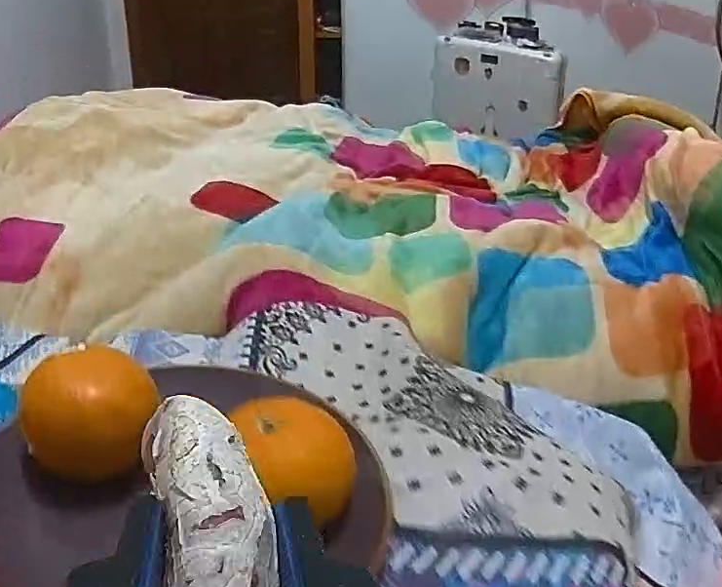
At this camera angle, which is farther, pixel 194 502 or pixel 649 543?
pixel 649 543

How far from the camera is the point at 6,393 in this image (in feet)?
1.018

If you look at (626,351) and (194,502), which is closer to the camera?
(194,502)

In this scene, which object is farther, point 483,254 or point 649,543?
point 483,254

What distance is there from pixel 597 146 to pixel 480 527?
83.6 cm

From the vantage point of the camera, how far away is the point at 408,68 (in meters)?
1.933

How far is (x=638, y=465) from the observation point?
43.8 cm

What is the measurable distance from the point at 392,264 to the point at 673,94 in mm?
1798

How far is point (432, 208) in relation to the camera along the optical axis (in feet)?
2.212

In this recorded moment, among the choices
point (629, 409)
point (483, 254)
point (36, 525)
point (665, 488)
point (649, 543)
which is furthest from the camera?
point (483, 254)

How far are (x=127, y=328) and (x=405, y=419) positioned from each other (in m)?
0.273

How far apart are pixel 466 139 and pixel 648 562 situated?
79.6cm

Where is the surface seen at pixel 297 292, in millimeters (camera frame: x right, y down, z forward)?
(-47, -1, 451)

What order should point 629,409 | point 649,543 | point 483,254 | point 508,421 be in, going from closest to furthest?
point 508,421, point 649,543, point 629,409, point 483,254

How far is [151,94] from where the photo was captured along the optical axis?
3.098 feet

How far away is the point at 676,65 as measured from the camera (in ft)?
5.832

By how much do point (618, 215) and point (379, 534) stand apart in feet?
2.142

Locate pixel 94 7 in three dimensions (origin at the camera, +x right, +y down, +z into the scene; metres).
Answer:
(-1.109, -1.340, 2.321)

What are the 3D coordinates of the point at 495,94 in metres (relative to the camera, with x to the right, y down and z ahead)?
(0.391, -0.549, 1.589)

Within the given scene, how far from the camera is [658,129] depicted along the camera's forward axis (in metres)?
0.743

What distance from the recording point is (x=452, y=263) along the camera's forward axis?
0.542m

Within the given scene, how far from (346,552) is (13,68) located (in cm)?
217.9

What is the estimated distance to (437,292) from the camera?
51.9cm
